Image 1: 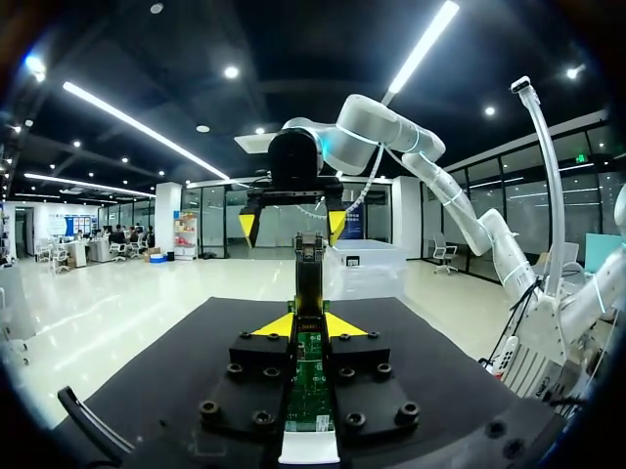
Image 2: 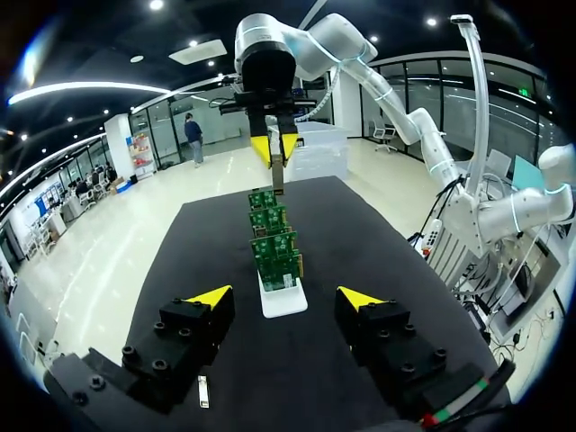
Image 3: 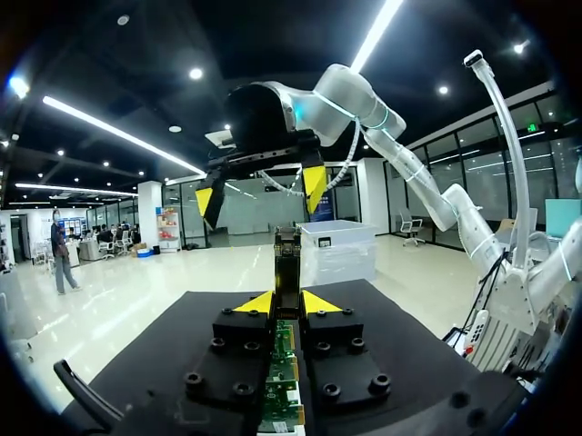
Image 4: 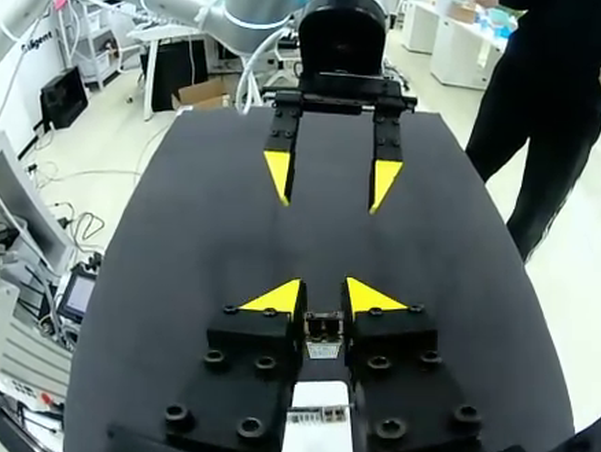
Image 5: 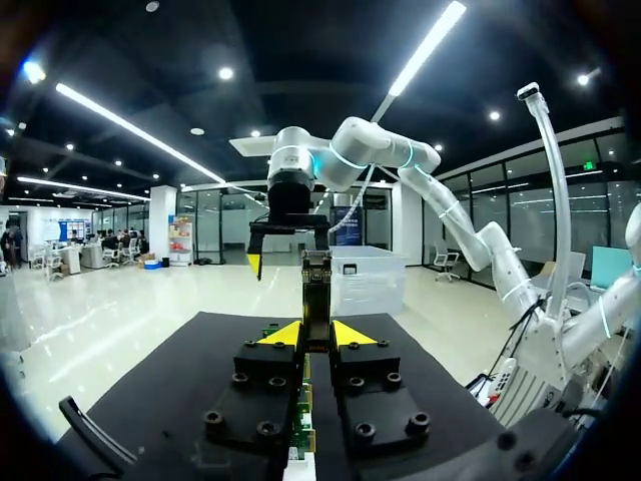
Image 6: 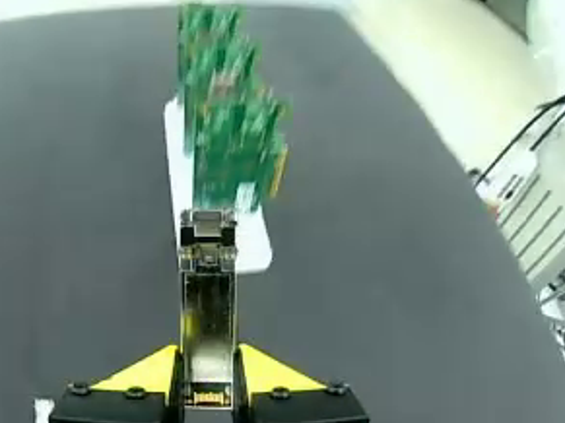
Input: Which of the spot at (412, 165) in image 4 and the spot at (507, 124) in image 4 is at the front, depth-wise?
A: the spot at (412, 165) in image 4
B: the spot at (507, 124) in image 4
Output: A
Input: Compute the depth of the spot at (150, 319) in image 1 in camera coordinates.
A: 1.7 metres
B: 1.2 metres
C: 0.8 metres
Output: A
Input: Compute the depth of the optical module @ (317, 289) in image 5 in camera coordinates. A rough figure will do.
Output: 0.1 metres
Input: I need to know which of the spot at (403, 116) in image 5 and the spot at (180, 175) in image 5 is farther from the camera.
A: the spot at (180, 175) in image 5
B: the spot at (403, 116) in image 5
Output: A
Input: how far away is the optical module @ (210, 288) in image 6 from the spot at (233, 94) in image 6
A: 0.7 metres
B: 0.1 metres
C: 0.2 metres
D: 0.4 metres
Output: C
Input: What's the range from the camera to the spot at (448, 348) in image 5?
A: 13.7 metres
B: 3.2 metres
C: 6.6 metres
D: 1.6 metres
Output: D
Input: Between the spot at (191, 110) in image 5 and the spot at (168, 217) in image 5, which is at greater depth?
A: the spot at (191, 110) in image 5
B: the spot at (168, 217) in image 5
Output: B
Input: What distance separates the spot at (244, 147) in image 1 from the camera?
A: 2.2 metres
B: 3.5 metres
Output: B
